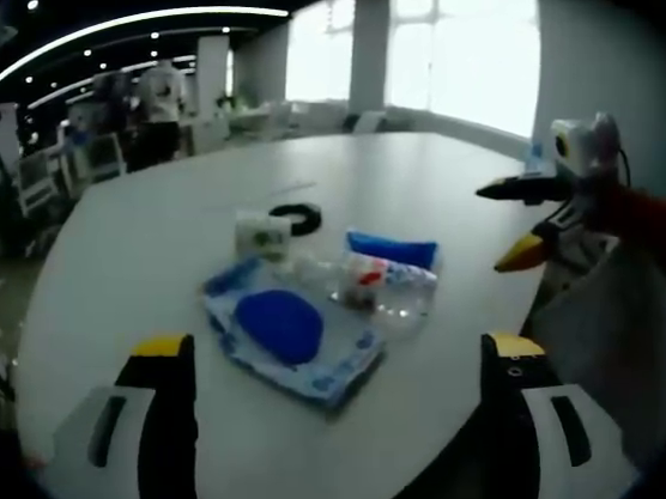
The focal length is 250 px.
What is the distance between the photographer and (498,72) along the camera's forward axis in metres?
1.482

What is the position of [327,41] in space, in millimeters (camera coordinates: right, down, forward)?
(-91, -3069, 2834)

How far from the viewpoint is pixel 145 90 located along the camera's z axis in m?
1.585

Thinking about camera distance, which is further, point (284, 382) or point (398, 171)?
point (398, 171)

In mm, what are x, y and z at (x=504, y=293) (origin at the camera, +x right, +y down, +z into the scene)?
(262, 73, 321)

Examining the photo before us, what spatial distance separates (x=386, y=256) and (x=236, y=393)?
0.863 feet

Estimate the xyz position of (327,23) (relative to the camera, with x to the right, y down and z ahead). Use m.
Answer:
(-0.094, -3.353, 2.668)

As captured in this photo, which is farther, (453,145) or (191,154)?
(191,154)

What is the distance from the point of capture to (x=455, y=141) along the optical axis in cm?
164.2

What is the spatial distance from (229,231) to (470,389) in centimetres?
44.2

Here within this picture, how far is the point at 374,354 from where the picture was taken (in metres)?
0.231

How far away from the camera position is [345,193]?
0.616m

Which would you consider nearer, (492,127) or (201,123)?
(492,127)

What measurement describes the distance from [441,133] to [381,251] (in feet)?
7.943

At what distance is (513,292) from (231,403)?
1.321 feet

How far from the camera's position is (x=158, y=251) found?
0.371 m

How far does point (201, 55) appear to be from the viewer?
3.634 m

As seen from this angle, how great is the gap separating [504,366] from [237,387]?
0.223m

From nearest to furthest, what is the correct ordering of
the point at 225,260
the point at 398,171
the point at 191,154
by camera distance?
the point at 225,260 → the point at 398,171 → the point at 191,154

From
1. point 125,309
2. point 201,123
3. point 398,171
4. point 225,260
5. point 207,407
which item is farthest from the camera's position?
point 201,123

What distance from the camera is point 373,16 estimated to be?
210.0cm

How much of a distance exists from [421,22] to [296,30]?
2543 mm

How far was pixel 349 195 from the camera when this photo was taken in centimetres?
59.9
